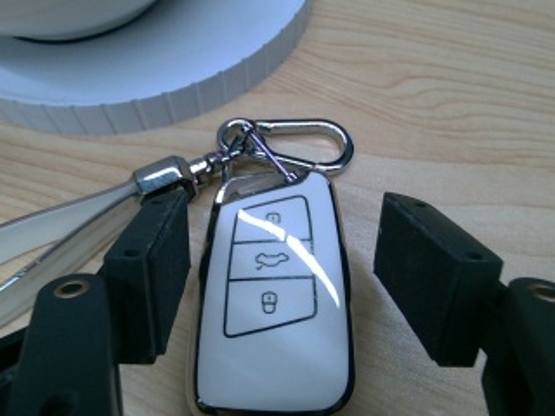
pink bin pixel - pink bin not found
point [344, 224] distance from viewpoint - 12.1 cm
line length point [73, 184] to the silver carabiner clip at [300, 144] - 7.8 cm
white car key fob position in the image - [273, 300]
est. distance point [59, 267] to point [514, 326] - 11.1 cm
